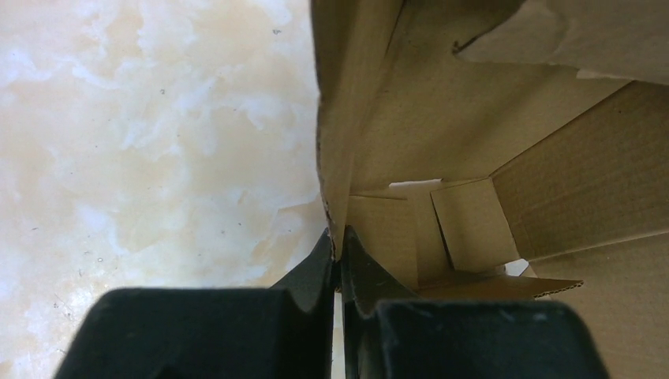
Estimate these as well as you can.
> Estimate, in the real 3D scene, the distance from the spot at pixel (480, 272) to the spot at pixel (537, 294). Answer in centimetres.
About 3.7 centimetres.
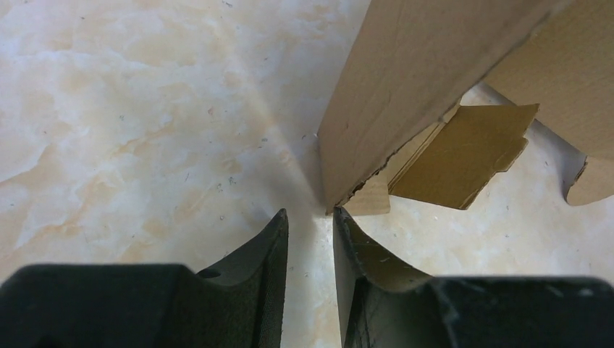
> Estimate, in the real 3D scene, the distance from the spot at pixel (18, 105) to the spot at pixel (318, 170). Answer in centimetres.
About 14.5 centimetres.
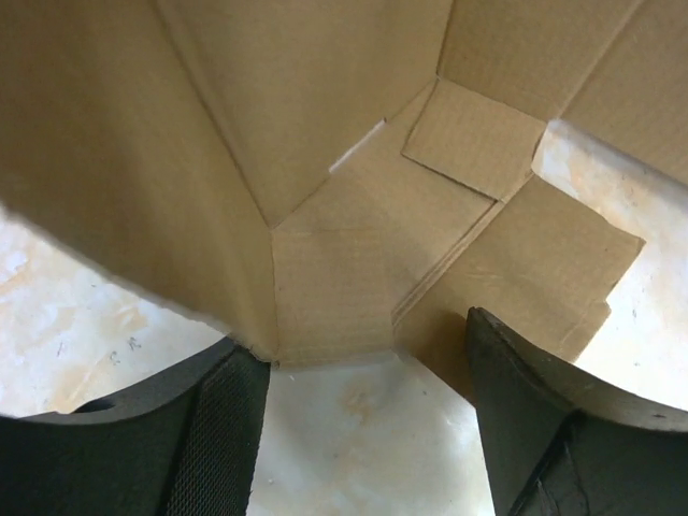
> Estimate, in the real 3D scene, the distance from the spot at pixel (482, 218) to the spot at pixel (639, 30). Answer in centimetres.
About 7.3 centimetres.
